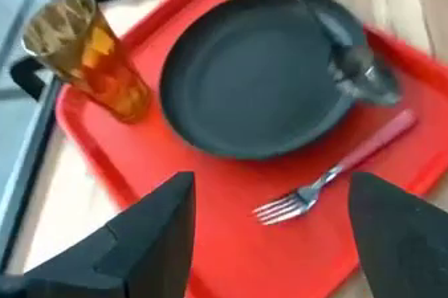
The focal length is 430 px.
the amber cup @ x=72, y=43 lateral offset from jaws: Left 182 millimeters.
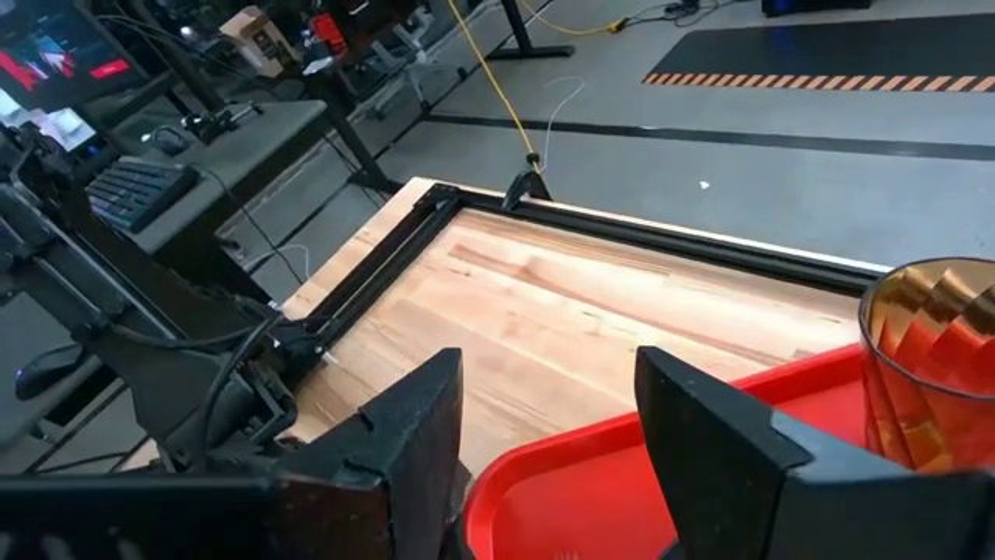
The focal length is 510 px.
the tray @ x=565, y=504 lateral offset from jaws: Right 38 millimeters.
